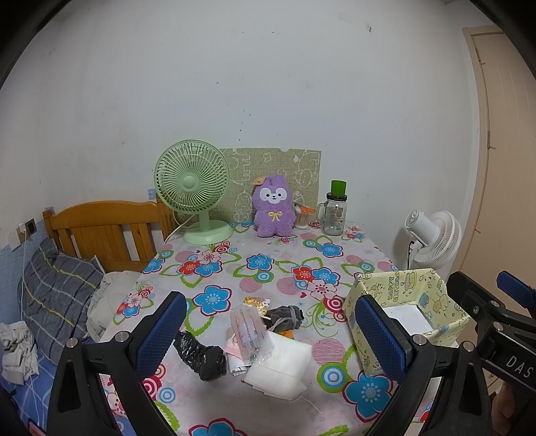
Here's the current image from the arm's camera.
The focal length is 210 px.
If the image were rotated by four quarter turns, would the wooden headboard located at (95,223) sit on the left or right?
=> left
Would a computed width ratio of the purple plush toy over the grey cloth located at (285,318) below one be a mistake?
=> yes
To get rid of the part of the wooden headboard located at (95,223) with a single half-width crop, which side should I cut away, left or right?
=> left
